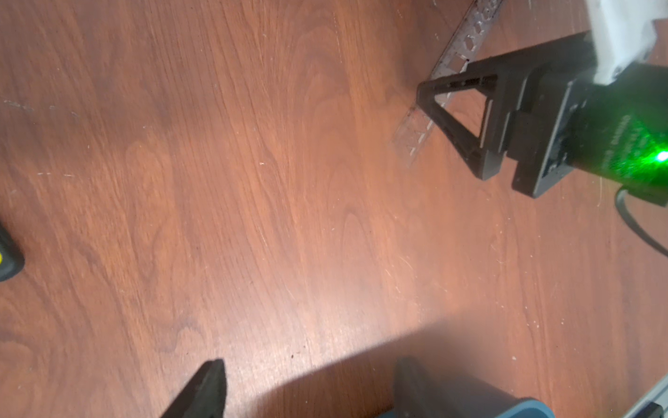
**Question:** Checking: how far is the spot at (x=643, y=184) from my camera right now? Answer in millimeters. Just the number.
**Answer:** 158

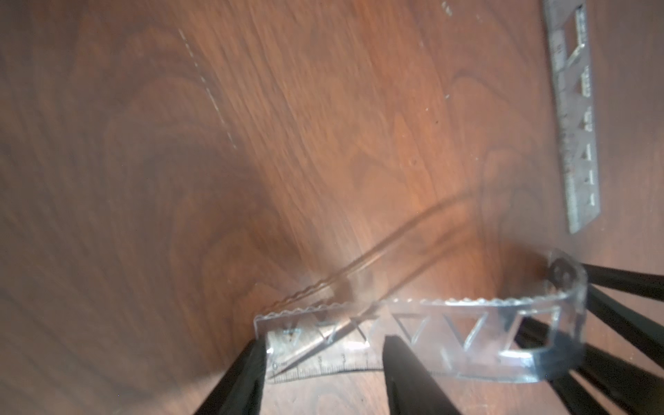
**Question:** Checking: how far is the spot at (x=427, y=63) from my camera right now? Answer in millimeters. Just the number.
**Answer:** 102

